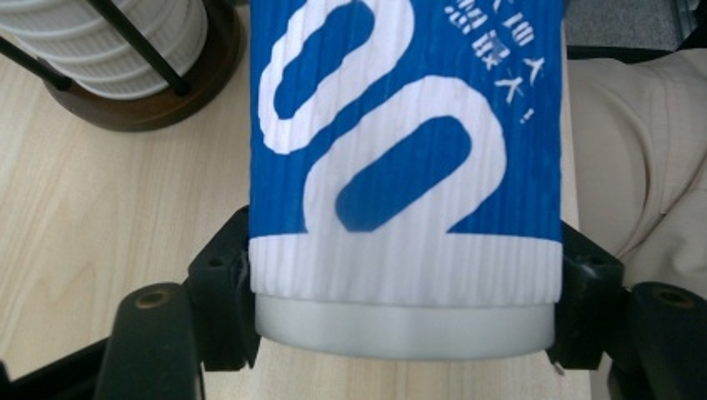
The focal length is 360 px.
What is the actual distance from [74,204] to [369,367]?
0.17m

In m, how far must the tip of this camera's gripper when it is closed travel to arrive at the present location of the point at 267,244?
0.06

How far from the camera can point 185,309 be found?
2.43 inches

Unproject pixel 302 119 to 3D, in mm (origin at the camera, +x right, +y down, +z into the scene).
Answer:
(-8, -13, 56)

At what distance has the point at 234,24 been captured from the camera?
0.20m

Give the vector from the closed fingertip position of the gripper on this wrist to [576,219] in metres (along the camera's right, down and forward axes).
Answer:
(0.098, 0.002, 0.061)

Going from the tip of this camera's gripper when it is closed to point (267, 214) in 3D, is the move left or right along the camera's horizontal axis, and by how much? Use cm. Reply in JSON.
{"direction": "left", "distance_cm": 2.4}

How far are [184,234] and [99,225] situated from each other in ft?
0.14

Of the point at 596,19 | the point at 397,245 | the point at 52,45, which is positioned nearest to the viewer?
the point at 397,245

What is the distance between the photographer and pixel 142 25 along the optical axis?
151mm

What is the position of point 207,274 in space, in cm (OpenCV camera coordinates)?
(-2.7, 1.4, 6.6)

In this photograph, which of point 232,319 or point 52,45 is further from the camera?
point 52,45

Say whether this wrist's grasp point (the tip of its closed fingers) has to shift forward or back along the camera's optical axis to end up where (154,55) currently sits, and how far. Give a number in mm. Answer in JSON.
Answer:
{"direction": "forward", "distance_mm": 43}

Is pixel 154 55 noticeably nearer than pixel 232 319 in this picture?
No

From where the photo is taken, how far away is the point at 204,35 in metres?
0.19

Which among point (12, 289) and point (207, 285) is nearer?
point (207, 285)

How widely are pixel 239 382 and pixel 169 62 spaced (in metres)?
0.15

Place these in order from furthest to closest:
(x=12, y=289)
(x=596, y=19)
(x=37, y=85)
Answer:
(x=596, y=19)
(x=37, y=85)
(x=12, y=289)

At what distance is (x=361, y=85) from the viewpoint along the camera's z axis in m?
0.05

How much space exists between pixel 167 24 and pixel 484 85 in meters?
0.16

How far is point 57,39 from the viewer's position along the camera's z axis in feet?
0.46

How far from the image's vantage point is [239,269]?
7.1 centimetres

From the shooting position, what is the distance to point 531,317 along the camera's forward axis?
0.06 m

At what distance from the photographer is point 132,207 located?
0.598 feet

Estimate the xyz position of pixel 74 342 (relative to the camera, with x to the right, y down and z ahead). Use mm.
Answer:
(-130, 66, 166)

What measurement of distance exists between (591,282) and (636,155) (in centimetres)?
26.2

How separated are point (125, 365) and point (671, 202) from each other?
33.0cm
